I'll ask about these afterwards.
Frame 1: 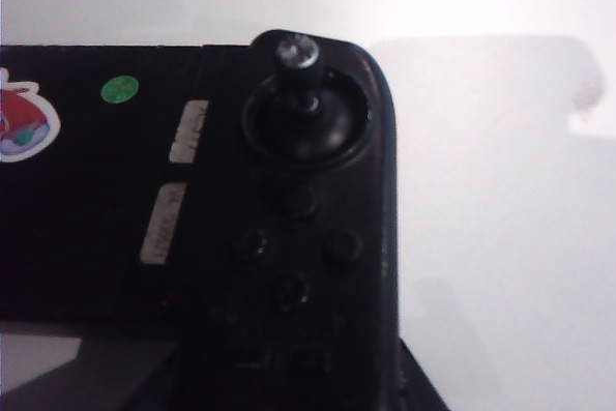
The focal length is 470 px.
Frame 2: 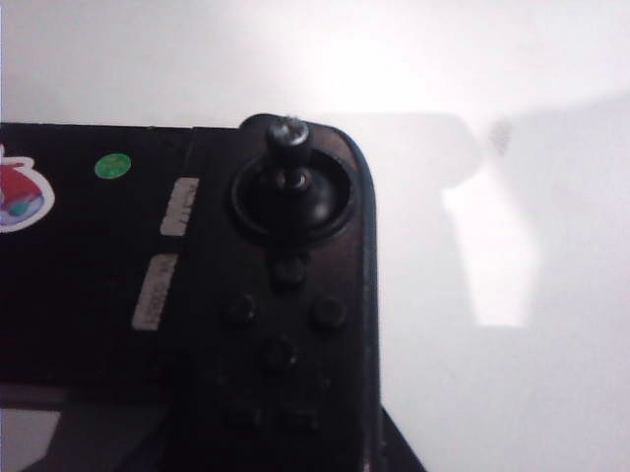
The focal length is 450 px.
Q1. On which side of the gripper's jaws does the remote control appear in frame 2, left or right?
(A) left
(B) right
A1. (A)

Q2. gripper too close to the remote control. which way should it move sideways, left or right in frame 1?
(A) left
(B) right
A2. (B)

